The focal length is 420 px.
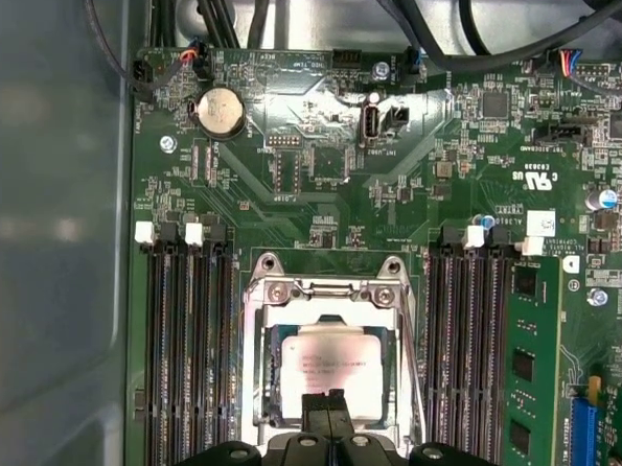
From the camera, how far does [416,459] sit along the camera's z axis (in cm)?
10.0

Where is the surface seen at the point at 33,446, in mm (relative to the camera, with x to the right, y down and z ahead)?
(-85, 66, 122)

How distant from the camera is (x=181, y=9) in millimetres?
202

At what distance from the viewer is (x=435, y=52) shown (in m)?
0.165

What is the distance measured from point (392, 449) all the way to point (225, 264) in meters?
0.104

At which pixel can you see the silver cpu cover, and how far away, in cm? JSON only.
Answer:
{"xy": [329, 296], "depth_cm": 18.0}

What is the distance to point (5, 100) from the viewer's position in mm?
108

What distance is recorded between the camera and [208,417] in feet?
0.593

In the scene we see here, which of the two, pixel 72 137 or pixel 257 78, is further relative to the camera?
pixel 257 78

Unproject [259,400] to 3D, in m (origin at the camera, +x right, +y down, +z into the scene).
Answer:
(-0.023, 0.074, 0.181)

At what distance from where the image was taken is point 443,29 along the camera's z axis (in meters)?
0.203

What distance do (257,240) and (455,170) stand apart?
9.4cm

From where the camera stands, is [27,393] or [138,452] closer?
[27,393]

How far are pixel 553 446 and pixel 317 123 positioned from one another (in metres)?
0.159

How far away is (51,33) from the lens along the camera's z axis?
0.419 ft

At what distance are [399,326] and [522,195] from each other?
0.081 meters

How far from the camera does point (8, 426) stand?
111 mm

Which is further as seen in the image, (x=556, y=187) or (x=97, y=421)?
(x=556, y=187)
